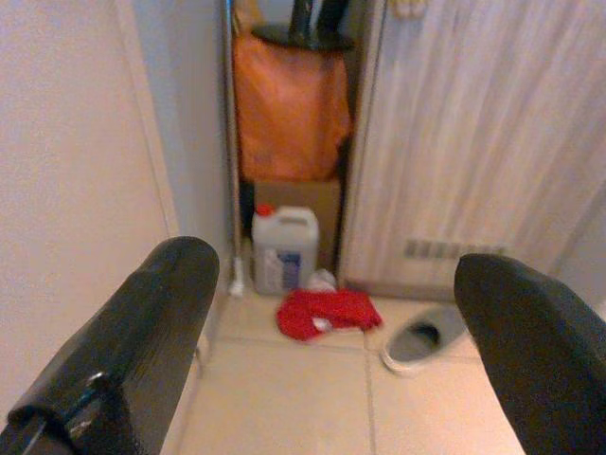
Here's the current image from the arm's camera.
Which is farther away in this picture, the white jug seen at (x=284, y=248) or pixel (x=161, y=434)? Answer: The white jug seen at (x=284, y=248).
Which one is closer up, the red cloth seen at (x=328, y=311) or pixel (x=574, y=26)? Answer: Pixel (x=574, y=26).
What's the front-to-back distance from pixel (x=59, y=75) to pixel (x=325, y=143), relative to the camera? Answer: About 0.546 m.
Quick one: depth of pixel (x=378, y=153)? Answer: About 0.797 m.
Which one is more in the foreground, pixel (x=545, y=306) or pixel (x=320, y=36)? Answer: Pixel (x=545, y=306).
